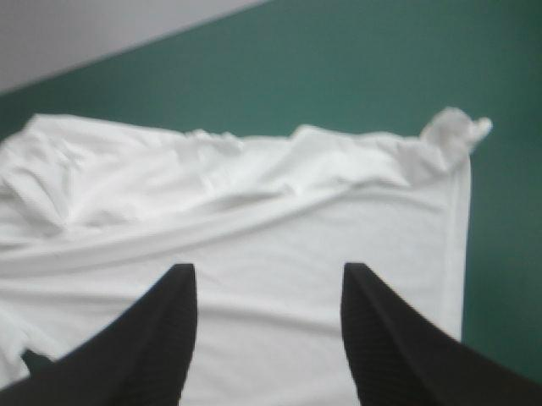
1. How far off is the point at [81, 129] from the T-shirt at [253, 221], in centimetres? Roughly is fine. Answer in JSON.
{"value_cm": 25}
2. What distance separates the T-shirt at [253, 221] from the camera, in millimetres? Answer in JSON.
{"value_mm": 463}
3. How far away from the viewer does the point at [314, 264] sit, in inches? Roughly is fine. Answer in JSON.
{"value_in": 18}
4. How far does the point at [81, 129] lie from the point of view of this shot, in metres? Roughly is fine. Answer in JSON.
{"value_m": 0.52}
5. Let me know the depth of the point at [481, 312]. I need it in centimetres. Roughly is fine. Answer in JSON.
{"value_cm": 43}
